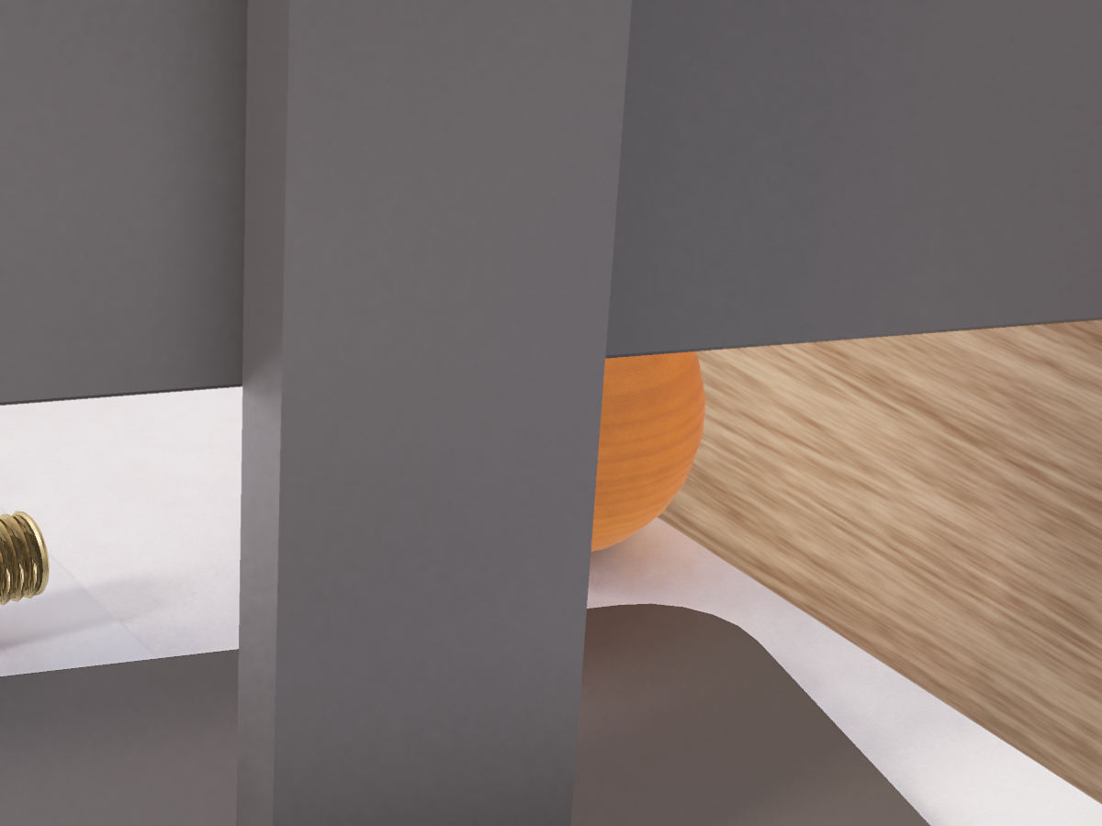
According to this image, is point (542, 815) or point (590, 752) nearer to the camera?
point (542, 815)

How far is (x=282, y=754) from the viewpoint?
412 millimetres

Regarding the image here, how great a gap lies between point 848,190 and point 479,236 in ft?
0.276

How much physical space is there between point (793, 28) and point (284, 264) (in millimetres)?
105

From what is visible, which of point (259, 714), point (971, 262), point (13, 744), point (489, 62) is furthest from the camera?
point (13, 744)

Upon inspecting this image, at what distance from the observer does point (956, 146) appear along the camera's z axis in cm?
44.6

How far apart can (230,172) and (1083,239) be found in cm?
16.6

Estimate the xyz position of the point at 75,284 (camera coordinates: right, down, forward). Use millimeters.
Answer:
(-77, -21, 396)

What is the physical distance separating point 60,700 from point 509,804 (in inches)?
4.73

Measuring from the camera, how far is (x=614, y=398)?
57.0 cm

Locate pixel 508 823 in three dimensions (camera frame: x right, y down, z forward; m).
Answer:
(-0.008, 0.073, 0.434)

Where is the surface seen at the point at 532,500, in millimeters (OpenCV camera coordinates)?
(-3, 15, 411)

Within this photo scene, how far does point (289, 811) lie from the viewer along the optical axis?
41.7 centimetres

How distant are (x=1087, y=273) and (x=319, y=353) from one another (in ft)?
0.528

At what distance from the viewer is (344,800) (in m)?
0.420

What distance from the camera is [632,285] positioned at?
43.3 centimetres

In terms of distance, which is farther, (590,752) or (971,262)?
(590,752)

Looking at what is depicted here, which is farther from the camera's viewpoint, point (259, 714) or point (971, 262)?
point (971, 262)

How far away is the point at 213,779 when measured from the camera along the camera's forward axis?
48.2 centimetres

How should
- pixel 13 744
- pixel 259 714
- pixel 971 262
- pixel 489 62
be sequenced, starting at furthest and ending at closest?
pixel 13 744, pixel 971 262, pixel 259 714, pixel 489 62

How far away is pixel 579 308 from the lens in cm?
40.0

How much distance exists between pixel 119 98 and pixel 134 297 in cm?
3.4

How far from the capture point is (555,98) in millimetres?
385
